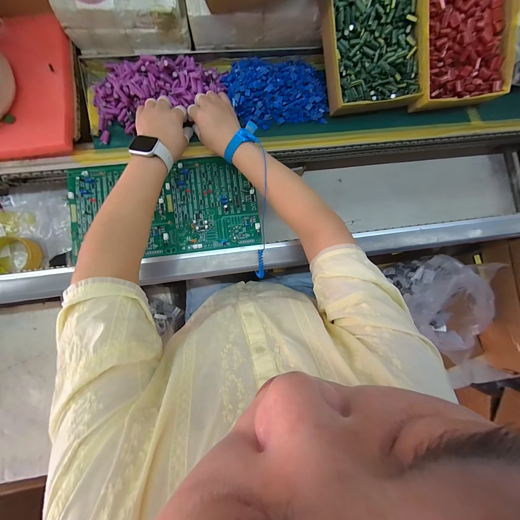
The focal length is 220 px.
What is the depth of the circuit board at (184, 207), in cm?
43.2
